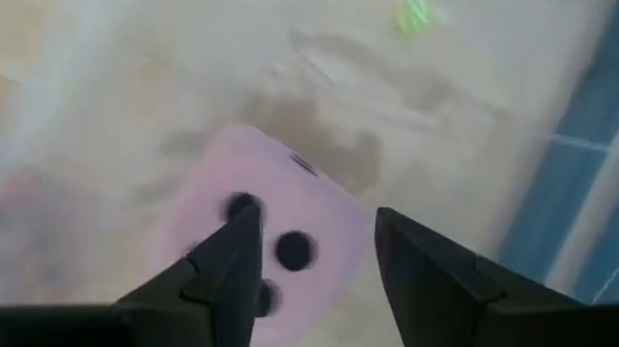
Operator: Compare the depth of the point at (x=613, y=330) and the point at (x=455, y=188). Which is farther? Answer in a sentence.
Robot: The point at (x=455, y=188), it's more distant.
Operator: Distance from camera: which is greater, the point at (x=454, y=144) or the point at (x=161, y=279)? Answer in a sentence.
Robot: The point at (x=454, y=144), it's more distant.
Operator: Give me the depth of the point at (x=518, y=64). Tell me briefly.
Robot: Approximately 9.3 in.
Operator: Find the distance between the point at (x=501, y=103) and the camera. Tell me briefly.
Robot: Around 9.4 in.
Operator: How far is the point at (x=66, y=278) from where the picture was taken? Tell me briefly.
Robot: Around 9.3 in.
